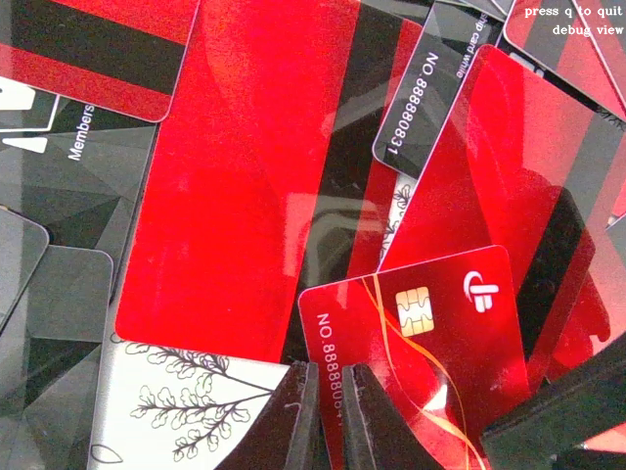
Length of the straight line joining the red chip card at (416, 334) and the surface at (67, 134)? 0.087 metres
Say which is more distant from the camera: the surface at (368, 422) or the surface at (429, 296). the surface at (429, 296)
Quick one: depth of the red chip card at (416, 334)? 0.101 metres
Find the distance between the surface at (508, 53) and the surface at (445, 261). 0.055 metres
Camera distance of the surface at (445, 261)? 0.102 metres
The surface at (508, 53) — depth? 0.105 metres
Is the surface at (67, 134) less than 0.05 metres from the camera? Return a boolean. false
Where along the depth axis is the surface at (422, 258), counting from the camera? 0.102 metres
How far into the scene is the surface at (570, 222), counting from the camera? 0.110 metres
